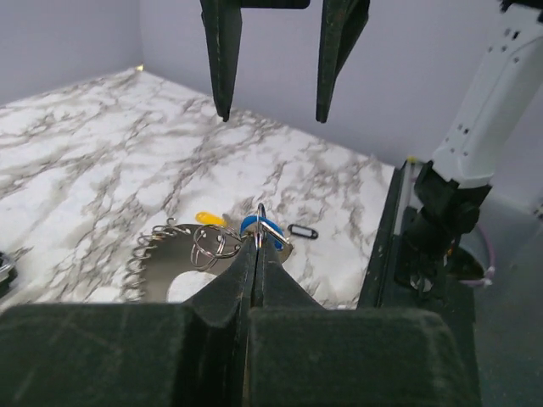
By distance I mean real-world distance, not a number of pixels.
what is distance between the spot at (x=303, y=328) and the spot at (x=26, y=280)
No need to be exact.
43cm
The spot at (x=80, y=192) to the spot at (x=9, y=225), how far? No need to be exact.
10cm
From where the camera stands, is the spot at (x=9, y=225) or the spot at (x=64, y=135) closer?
The spot at (x=9, y=225)
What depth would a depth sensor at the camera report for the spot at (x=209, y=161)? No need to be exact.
60cm
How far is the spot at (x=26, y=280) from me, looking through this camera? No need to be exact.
36cm
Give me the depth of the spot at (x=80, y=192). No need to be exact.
48cm
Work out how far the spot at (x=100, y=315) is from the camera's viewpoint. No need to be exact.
3cm
